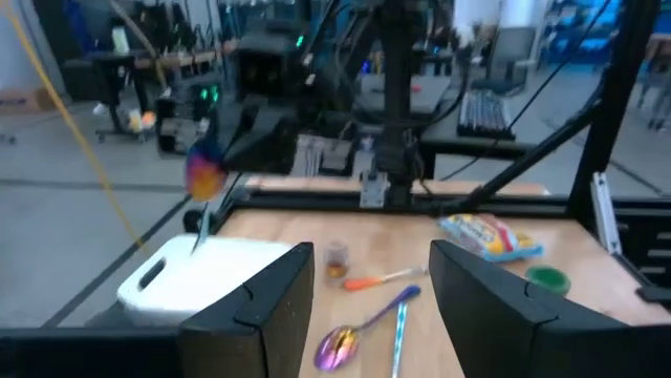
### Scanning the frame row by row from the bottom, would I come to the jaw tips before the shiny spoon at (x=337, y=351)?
no

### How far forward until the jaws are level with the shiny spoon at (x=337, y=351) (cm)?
22.7

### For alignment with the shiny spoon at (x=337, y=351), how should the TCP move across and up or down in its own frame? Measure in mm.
left: 12, down: 269

